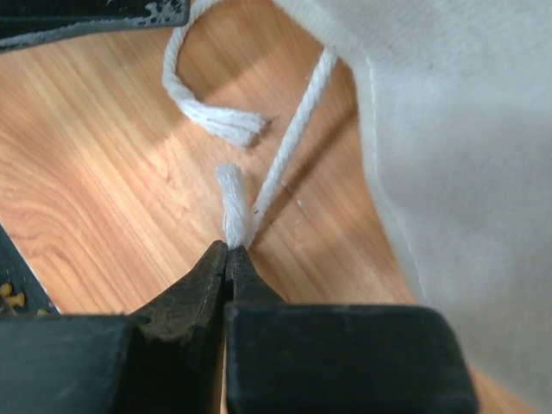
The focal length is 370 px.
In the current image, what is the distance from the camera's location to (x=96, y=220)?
159mm

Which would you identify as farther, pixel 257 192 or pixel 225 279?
pixel 257 192

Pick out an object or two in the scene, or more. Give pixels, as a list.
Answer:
- white cord (233, 193)

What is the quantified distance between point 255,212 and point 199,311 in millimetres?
75

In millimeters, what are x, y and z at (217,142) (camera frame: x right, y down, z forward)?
(-25, -27, 153)

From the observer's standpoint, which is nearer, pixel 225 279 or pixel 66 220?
pixel 225 279

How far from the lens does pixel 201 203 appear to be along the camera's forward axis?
15.4cm

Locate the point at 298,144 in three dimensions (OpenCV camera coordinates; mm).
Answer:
(9, -25, 150)

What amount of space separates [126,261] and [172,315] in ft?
0.304

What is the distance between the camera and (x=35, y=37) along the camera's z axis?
0.091 meters

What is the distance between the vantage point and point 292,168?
0.150m

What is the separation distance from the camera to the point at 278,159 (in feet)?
0.486

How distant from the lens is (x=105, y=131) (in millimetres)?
158

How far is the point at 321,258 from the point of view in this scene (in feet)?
0.492

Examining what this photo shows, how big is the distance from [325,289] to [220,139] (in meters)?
0.075

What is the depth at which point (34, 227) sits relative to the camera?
0.531 ft

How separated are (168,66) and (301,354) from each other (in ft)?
0.486
